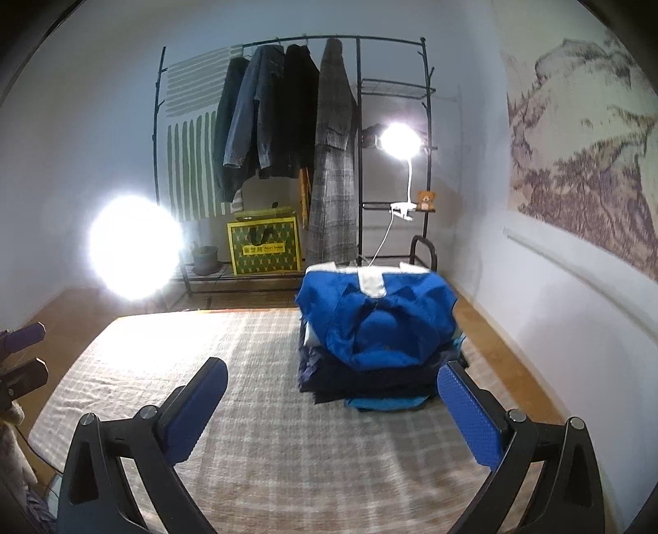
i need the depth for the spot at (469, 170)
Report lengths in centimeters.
The camera is 130 cm from the spot at (469, 170).
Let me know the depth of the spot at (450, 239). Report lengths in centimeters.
165 cm.
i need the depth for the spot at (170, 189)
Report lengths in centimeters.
The depth is 108 cm.
